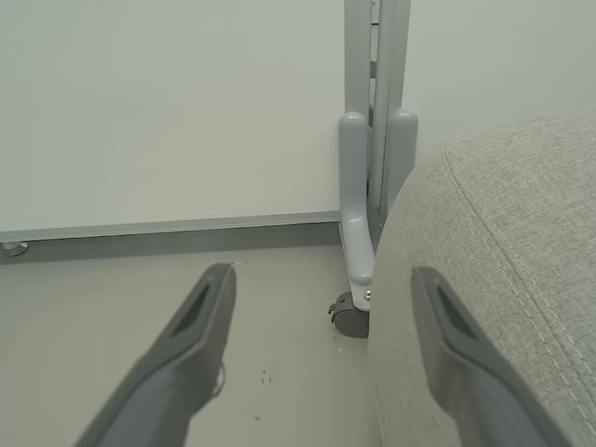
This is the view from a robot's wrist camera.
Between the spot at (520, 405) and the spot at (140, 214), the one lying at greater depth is the spot at (140, 214).
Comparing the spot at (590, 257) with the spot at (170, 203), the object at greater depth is the spot at (170, 203).
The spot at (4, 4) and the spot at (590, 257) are 63.7 centimeters apart.
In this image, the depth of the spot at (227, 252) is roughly 74.0 centimeters.
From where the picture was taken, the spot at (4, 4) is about 52.0 centimeters away.
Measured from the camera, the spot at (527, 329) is 17.5 centimeters away.
